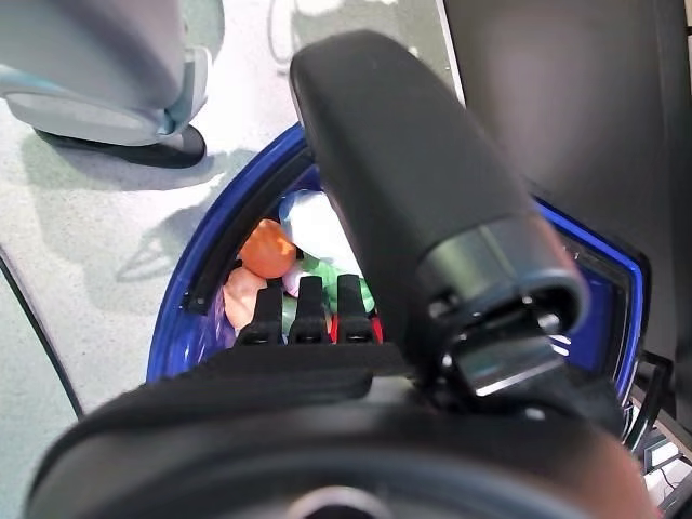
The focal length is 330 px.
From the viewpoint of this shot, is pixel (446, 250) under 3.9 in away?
yes
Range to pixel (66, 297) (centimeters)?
Depth: 46.8 cm.
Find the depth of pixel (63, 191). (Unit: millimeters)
Depth: 445 mm.
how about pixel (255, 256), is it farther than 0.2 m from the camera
yes
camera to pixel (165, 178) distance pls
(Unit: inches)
About 18.9 in from the camera.
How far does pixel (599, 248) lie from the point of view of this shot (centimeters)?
Estimated at 31.3 cm.
